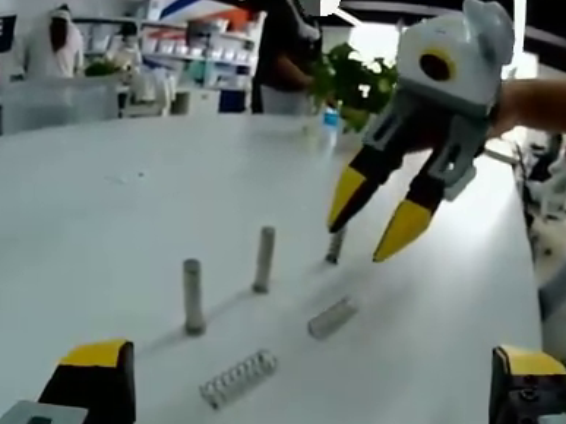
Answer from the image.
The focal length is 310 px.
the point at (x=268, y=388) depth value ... 0.173 m
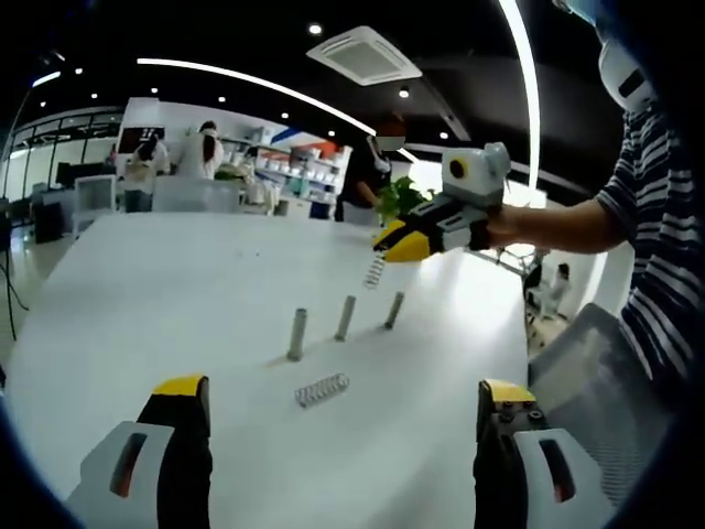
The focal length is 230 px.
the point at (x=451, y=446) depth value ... 0.153 m
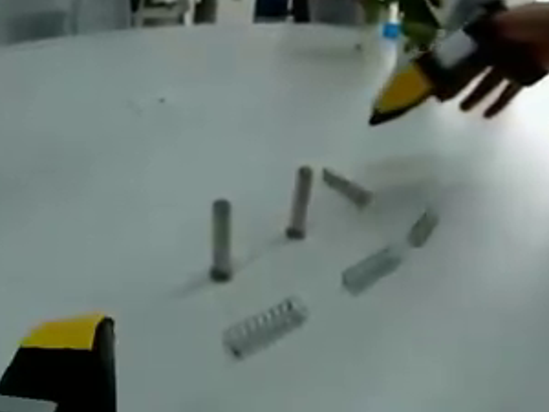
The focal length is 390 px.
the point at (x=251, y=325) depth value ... 0.229 m
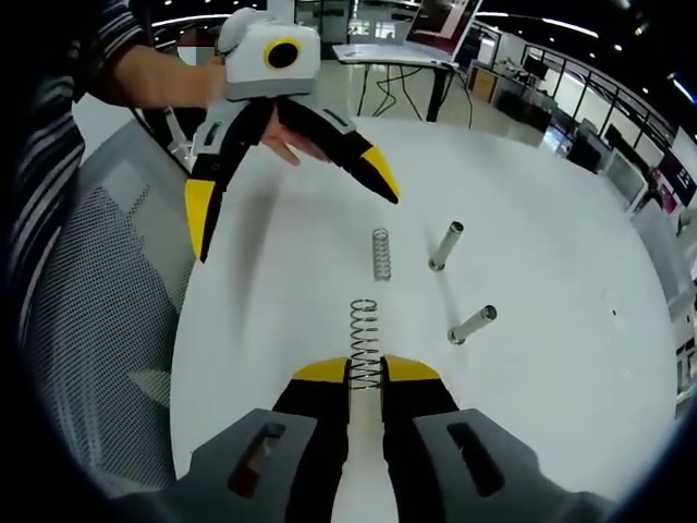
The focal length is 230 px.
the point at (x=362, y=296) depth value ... 0.202 m
